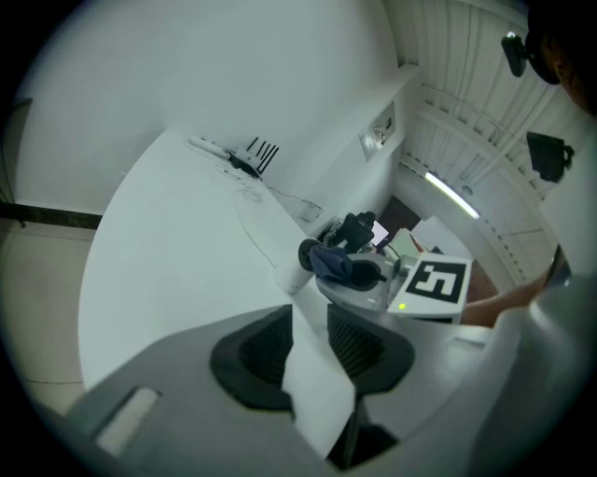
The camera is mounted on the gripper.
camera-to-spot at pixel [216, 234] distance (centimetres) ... 25.6
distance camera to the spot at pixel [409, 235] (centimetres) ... 113.1
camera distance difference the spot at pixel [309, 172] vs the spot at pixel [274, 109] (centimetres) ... 48.3
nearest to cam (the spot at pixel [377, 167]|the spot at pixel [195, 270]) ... spot at pixel [195, 270]
